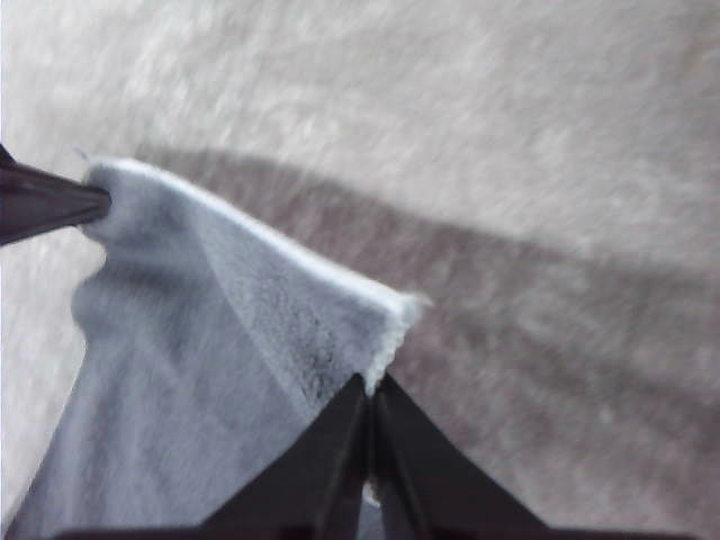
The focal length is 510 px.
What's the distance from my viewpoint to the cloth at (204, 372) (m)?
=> 0.220 meters
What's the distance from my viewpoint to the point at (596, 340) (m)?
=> 0.132 meters
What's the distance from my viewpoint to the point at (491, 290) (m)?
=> 0.152 meters
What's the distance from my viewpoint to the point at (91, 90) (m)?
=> 0.374 meters
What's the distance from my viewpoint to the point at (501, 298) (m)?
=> 0.150 meters
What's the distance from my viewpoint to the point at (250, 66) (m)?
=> 0.257 meters
